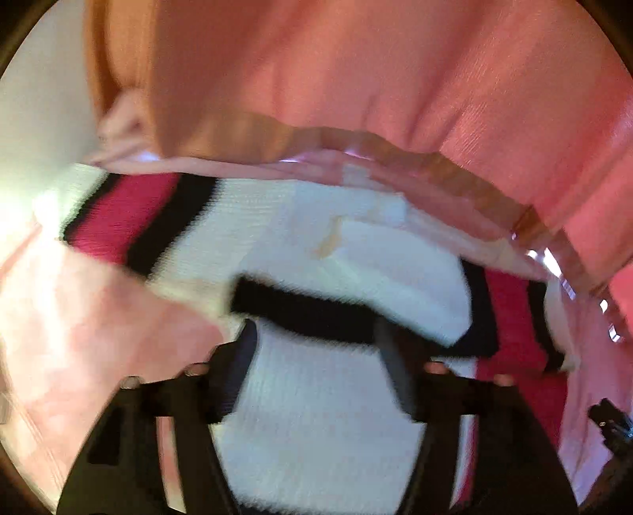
Question: Distance of the point at (190, 384) from the lens?
Answer: About 6.7 cm.

Question: Nearer to camera: the point at (413, 211), or the point at (226, 62)?
Answer: The point at (226, 62) is in front.

Question: From where this photo was taken, how far away is the point at (251, 300)?
Answer: 19.0 cm, roughly.

Question: Need the camera-distance difference: the point at (457, 137) minus the point at (364, 423).
Answer: Just about 10.6 cm.

Question: Need depth of the point at (276, 210) from the camera.
Answer: Looks like 24.5 cm.

Question: For the log: distance between the point at (457, 137) and the point at (364, 423)?
Answer: Roughly 33.6 cm in a straight line.

Question: Calculate the distance from the point at (251, 300) to the point at (276, 210).
Answer: I get 10.0 cm.

